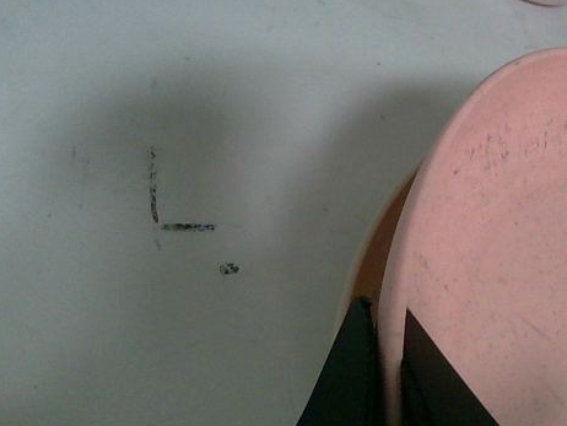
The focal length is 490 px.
Tell me the distance from the camera to the pink plate near (557,267). A rough figure will do.
=> 15 cm
Tell me which of the surface at (113,138) and the surface at (217,46) sits nearer to the lens.
=> The surface at (113,138)
Could you estimate how far the surface at (199,163) is from the camera? A rough figure will do.
=> 17 cm
What distance separates the surface at (316,237) from the camera? A rough figure will do.
=> 17 cm
For this image, determine the depth of the surface at (16,368). A rough figure will do.
=> 13 cm
What is the depth value of the surface at (409,49)? A rough figure will do.
=> 23 cm
